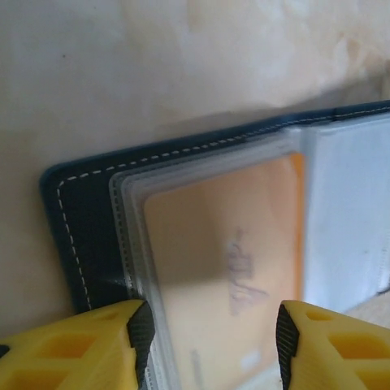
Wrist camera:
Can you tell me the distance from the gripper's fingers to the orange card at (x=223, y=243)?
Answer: 2.1cm.
